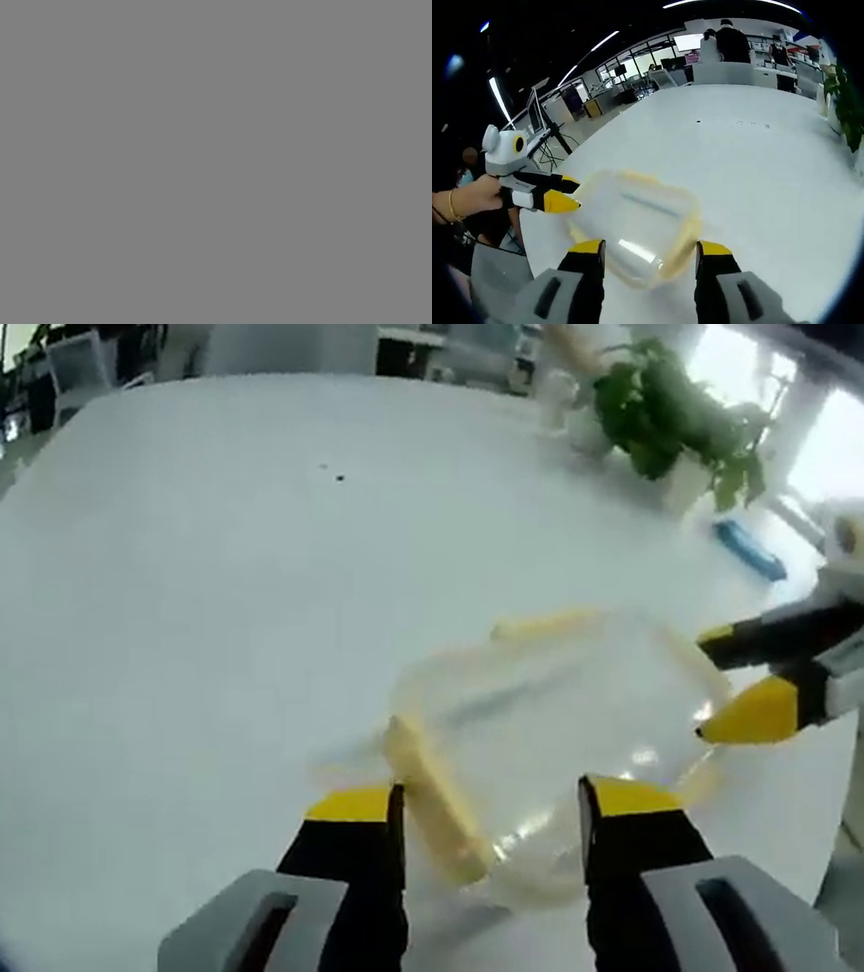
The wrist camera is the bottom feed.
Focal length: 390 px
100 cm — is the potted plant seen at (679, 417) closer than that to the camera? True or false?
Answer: true
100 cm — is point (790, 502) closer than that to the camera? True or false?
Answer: false
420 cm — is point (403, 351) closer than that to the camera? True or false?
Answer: true
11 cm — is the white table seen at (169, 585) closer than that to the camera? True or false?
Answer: false
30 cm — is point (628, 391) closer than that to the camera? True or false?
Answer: false
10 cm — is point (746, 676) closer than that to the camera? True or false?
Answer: false
